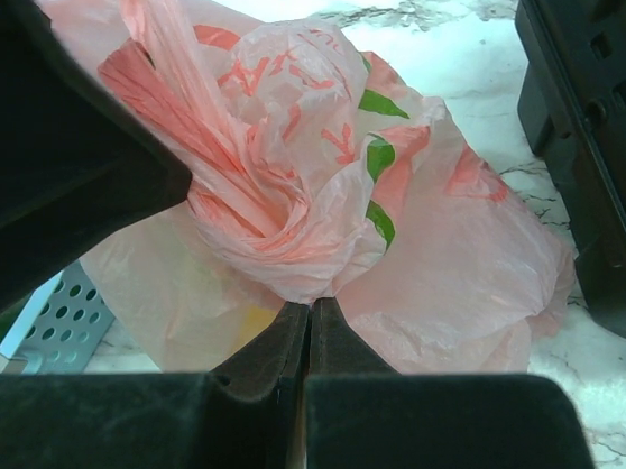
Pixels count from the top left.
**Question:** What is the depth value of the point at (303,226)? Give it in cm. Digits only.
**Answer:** 12.8

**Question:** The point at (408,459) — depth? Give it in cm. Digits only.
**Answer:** 3.0

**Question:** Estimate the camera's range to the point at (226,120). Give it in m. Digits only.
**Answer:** 0.142

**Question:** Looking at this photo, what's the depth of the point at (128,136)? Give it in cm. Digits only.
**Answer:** 10.2

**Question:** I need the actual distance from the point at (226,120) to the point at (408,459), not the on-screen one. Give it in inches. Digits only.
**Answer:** 5.1

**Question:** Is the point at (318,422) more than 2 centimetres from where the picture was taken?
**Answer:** yes

